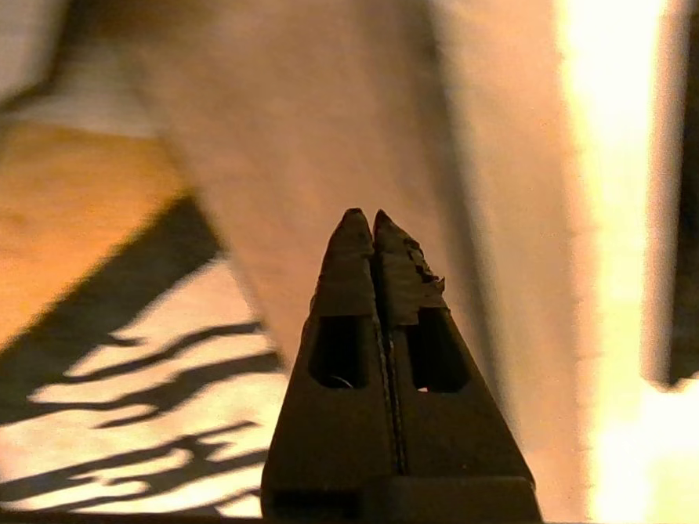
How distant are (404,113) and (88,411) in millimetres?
600

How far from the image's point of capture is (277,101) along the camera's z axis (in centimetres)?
51.3

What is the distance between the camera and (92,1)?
455 mm

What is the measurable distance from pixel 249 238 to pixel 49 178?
8.98 inches

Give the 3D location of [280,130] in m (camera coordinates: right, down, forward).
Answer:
(-0.075, -0.139, 0.529)

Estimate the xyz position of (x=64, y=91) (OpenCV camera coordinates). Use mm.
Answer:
(-289, -173, 491)

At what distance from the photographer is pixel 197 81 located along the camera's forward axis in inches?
19.56

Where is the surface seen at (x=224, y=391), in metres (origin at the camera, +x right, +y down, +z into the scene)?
(-0.179, 0.184, 0.709)

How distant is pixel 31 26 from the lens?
0.25 m

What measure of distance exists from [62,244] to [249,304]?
0.23 metres

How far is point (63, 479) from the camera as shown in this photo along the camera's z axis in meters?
0.77

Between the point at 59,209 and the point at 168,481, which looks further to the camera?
the point at 168,481

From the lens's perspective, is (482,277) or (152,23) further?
(482,277)

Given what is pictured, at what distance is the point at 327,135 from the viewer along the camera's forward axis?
0.54 meters

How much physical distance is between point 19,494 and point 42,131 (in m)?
0.61

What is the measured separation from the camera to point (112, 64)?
1.584 feet

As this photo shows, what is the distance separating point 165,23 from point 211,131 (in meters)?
0.11

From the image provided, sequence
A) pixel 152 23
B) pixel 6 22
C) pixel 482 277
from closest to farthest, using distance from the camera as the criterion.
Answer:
pixel 6 22 → pixel 152 23 → pixel 482 277

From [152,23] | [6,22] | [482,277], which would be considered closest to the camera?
[6,22]

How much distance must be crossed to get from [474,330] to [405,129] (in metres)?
0.30

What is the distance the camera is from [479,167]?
1.861 ft

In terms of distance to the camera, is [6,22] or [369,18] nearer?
[6,22]

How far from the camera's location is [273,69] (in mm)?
497
